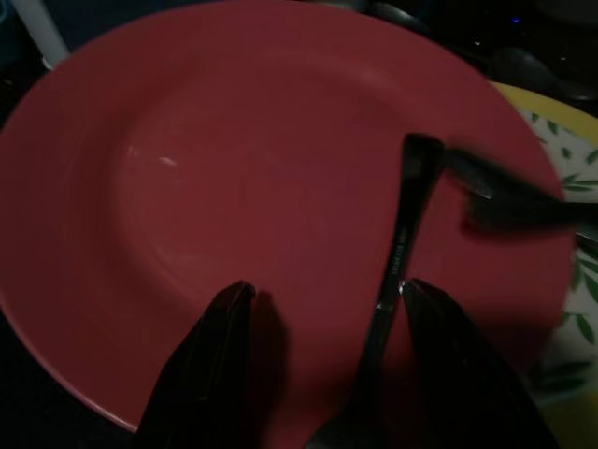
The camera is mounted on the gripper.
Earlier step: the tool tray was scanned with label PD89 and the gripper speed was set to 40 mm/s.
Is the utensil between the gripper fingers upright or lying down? It is lying down.
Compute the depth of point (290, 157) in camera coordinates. 16.7 cm
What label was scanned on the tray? The scanned label was PD89.
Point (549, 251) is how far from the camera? 13.4 cm
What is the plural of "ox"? The plural of "ox" is "oxen".
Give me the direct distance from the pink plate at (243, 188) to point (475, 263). 9.3 cm
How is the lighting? The scene is dim, with dark shadows.
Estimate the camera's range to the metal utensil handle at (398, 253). 13.4 cm
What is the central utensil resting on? A red plate
